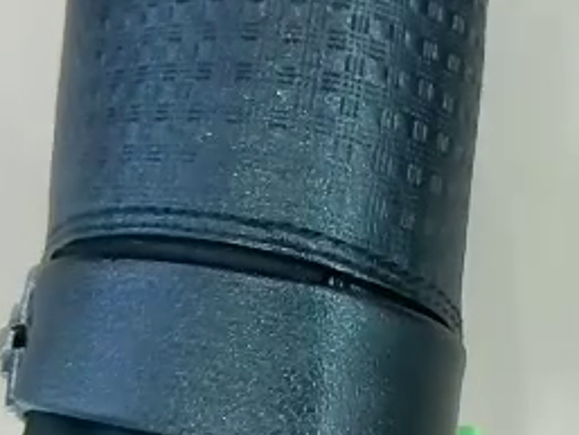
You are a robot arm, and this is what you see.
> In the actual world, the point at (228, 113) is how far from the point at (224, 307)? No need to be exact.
2 cm
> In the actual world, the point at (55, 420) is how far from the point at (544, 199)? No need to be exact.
22 cm
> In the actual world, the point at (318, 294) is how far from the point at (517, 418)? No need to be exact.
23 cm
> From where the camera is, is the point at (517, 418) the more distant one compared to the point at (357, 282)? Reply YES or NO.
YES
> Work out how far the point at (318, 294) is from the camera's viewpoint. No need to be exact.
9 cm
